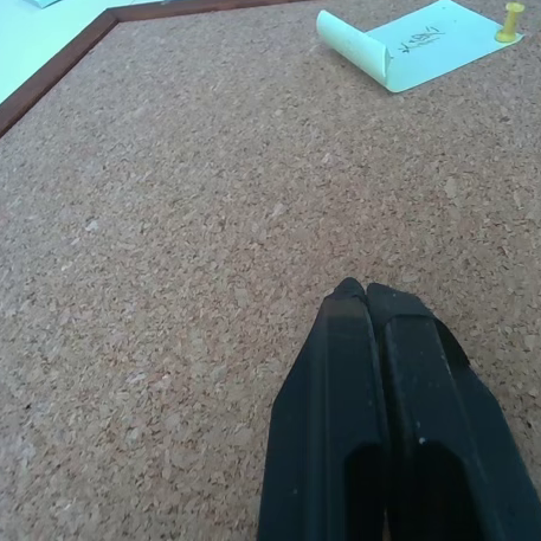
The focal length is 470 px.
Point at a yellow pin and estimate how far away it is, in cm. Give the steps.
Location: (513, 21)
Edge pixels: (504, 42), (517, 2)
Size in the image = √((517 - 504)² + (42 - 2)²) = 42 px
Real size ≈ 1.5 cm
Distance = focal length · real size / size in the image = 470 · 1.5 / 42 = 16.8 cm
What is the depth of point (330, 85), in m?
0.18
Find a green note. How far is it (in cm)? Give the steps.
Location: (425, 46)
Edge pixels: (339, 54), (523, 34)
Size in the image = √((523 - 339)² + (54 - 34)²) = 185 px
Real size ≈ 7.1 cm
Distance = focal length · real size / size in the image = 470 · 7.1 / 185 = 18.0 cm
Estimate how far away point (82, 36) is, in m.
0.25
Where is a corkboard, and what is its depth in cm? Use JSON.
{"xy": [182, 269], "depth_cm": 12.6}
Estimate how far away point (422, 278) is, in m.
0.11
